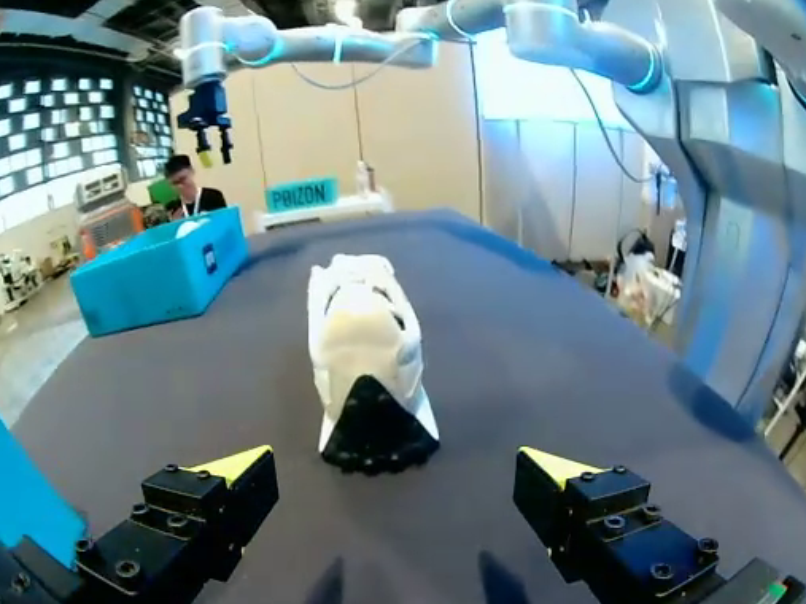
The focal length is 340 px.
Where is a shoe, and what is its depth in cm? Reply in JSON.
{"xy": [363, 334], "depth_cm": 19.9}
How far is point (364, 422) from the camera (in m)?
0.209
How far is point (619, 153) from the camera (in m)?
1.578
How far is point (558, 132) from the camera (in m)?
1.957
